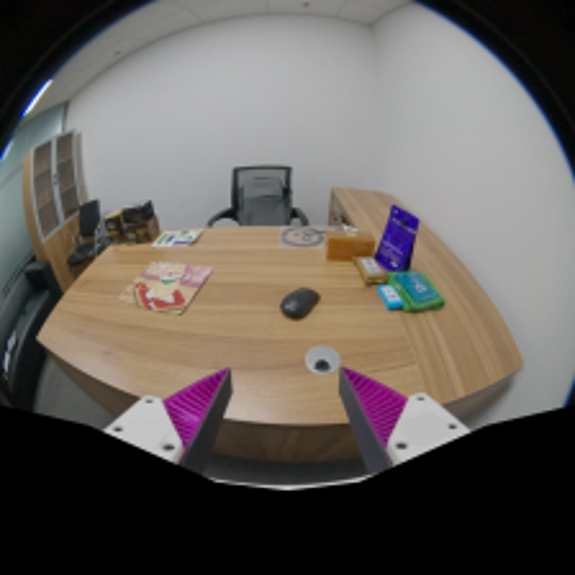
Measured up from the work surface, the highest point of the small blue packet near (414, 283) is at 3.4 centimetres.
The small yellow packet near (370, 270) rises 3.1 centimetres from the work surface.
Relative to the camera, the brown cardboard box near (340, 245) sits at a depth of 67.3 centimetres.
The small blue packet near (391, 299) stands 2.1 centimetres high.
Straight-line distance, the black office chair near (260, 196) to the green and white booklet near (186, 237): 70.6 centimetres.
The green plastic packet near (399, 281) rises 3.4 centimetres from the work surface.
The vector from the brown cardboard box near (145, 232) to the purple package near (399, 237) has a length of 95.0 centimetres.
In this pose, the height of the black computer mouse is 3.1 centimetres.
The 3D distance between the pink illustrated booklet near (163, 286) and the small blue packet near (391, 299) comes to 63.1 centimetres.
